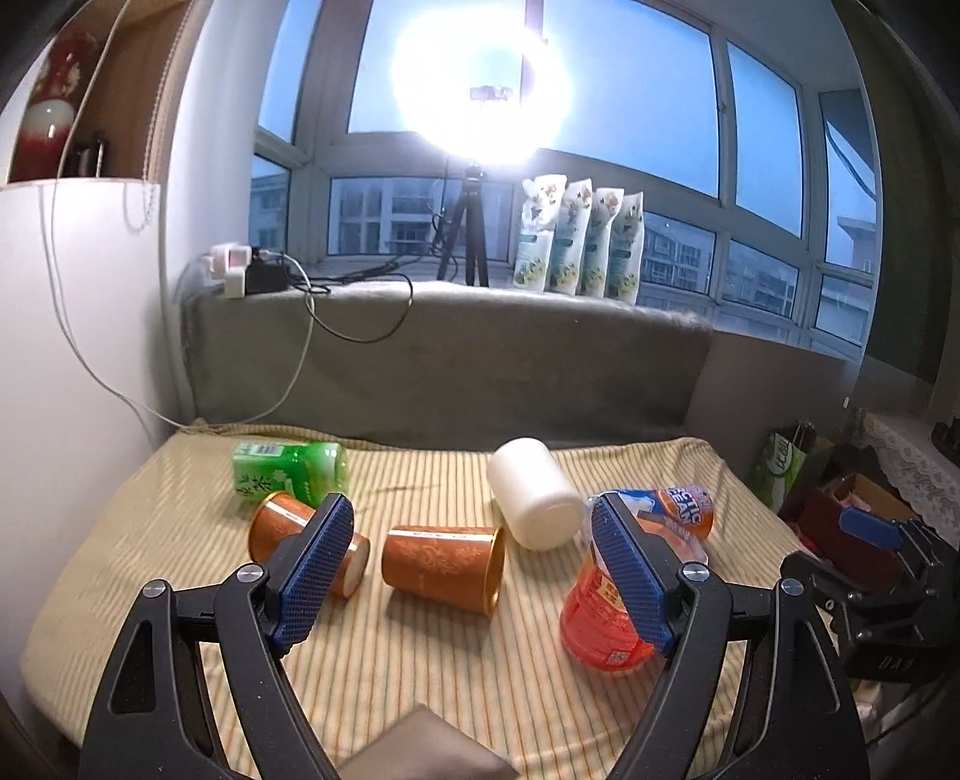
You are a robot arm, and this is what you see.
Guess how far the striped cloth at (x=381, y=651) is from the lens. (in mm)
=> roughly 204 mm
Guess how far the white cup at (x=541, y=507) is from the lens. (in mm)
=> roughly 285 mm
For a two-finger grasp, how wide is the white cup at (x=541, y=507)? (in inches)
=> roughly 2.5 in
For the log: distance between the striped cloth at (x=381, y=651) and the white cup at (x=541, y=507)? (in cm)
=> roughly 16.6 cm
